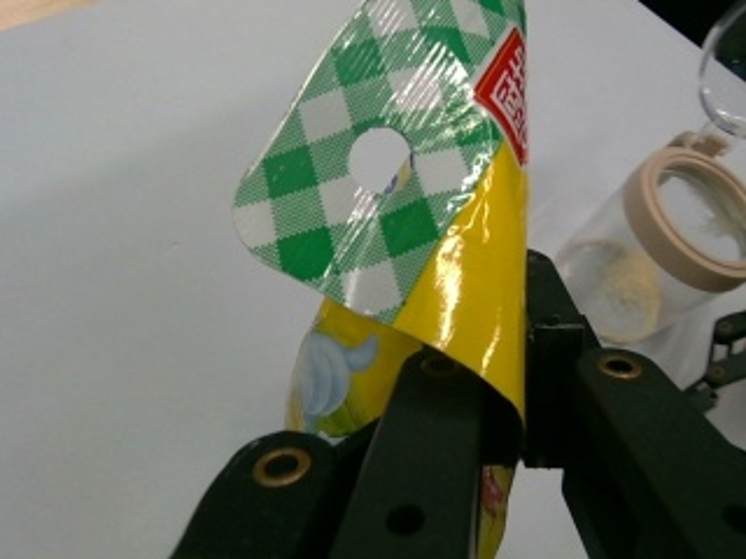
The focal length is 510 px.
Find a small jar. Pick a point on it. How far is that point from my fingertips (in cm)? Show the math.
Where the fingertips would meet: at (492, 288), depth ≈ 11.2 cm
Small jar: at (672, 243), depth ≈ 23.6 cm
Forward = object depth - fingertip depth = 23.6 - 11.2 = 12.4 cm
Right of the fingertips ≈ 9.5 cm
Down from the fingertips ≈ -1.9 cm
Distance = √(forward² + right² + down²) = √(12.4² + 9.5² + (-1.9)²) = 15.7 cm
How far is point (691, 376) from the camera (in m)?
0.33
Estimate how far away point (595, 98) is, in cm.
42.5
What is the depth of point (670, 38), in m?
0.51
